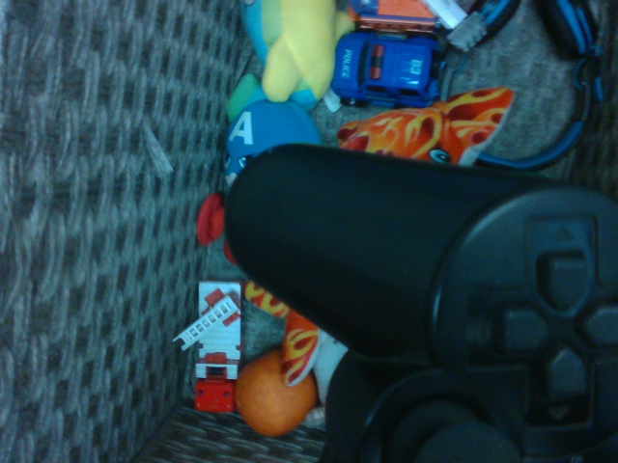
Camera distance of the surface at x=2, y=52? A rough figure will do. Reply in plain English. -> The surface at x=2, y=52 appears at a camera distance of 136 mm.
